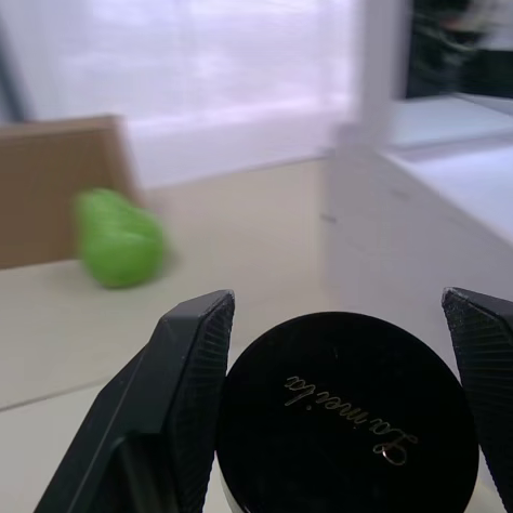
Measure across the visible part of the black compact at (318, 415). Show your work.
True size ≈ 4.6 cm
Endpoints: (220, 415), (471, 415)
Size in the image = 471 - 220 = 251 px
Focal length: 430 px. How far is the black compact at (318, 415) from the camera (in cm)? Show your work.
Distance = focal length * true size / size in the image = 430 * 4.6 / 251 = 7.9 cm
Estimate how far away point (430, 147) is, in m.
0.240
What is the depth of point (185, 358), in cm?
6.5
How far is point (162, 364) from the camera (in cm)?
6.4
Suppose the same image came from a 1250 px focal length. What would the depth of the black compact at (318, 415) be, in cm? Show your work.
Distance = focal length * true size / size in the image = 1250 * 4.6 / 251 = 22.9 cm
